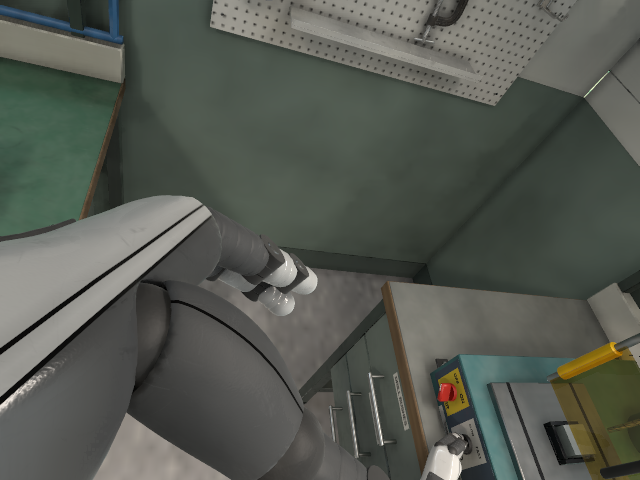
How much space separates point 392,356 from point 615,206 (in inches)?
33.12

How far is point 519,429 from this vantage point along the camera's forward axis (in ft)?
2.411

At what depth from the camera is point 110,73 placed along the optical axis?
108.0cm

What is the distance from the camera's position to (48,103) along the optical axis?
0.985m

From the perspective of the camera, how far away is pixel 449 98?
1.320m

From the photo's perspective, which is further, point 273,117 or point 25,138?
point 273,117

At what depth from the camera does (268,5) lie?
102.0 cm

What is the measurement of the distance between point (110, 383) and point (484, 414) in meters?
0.812

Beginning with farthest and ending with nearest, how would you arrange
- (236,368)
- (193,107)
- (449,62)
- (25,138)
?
(193,107) > (449,62) > (25,138) > (236,368)

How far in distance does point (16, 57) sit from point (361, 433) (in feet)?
4.204

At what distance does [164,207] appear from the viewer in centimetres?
11.0

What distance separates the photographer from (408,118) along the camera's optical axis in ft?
4.485

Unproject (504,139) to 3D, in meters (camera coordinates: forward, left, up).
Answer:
(1.486, -0.663, 0.361)

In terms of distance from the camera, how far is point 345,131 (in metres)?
1.384

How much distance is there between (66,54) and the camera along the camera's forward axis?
3.377 feet

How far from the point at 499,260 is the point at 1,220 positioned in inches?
62.02

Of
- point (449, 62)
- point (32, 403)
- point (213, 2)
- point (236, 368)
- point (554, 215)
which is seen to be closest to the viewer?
point (32, 403)

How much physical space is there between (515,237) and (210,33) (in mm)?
1263

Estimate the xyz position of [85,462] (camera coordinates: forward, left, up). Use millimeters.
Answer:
(62, 35, -33)

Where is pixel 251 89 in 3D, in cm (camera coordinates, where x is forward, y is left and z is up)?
(122.3, 20.3, 44.5)

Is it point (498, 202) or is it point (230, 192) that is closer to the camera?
point (230, 192)

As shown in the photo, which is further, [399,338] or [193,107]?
[193,107]

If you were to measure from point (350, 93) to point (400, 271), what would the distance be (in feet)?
3.674
